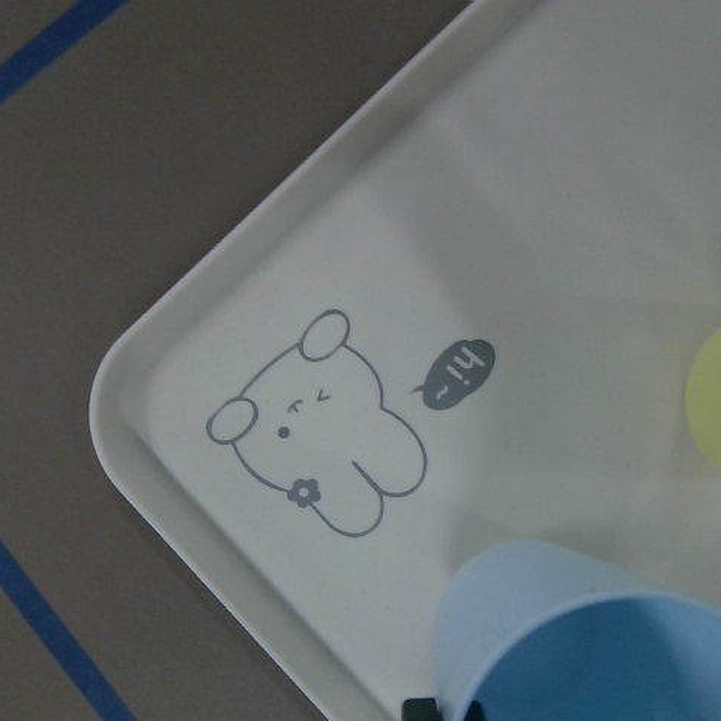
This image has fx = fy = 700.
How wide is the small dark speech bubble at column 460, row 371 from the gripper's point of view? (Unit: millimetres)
Somewhere near 17 mm.
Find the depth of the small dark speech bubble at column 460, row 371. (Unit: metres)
Around 0.243 m.
